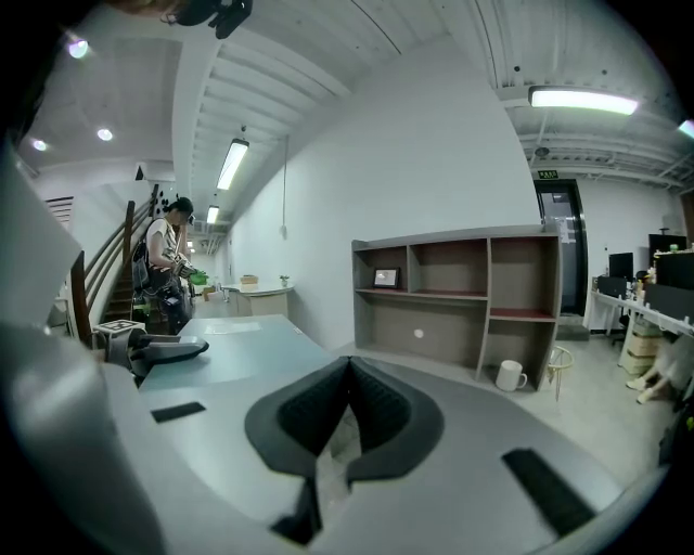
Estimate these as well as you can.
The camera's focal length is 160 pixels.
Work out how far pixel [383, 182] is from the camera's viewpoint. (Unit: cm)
88.6 centimeters
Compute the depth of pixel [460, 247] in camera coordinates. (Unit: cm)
63.8 centimeters
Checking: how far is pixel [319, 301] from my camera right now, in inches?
53.3 inches
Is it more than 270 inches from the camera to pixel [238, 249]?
Nope
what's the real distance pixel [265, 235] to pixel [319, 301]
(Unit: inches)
56.9 inches
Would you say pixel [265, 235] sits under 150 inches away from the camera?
Yep
